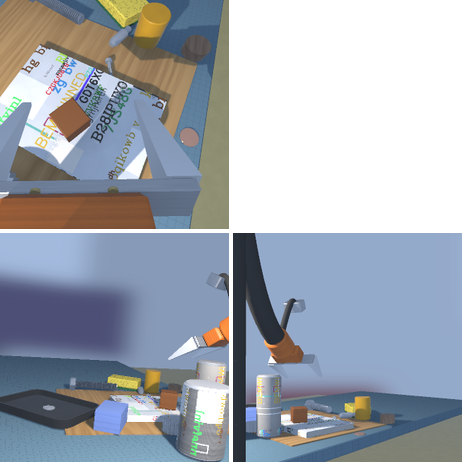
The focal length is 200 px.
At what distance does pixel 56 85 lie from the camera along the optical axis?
0.276m

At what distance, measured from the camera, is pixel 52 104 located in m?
0.268

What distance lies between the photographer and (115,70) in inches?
12.16

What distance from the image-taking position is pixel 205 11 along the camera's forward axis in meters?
0.370

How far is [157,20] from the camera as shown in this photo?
27.1cm
